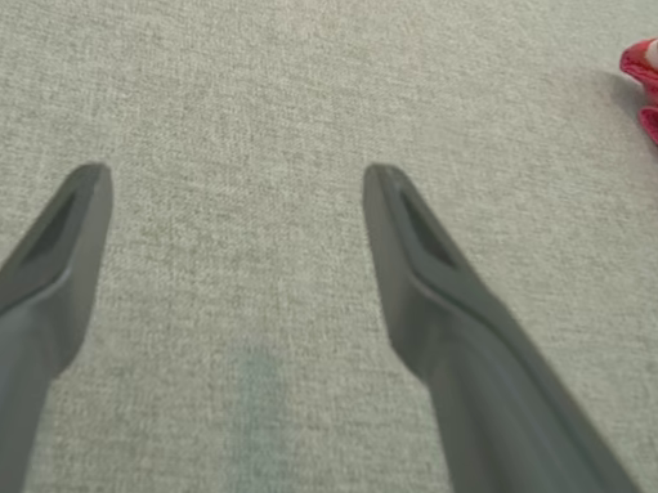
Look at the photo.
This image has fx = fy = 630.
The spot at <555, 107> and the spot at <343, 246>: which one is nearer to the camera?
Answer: spot at <343, 246>
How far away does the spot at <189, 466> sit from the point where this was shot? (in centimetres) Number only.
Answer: 12.4
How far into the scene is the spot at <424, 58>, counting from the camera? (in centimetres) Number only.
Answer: 22.1
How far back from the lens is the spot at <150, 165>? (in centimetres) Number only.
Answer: 14.9
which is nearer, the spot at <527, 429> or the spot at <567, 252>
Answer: spot at <527, 429>
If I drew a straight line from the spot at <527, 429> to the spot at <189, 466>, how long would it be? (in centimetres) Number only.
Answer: 7.3
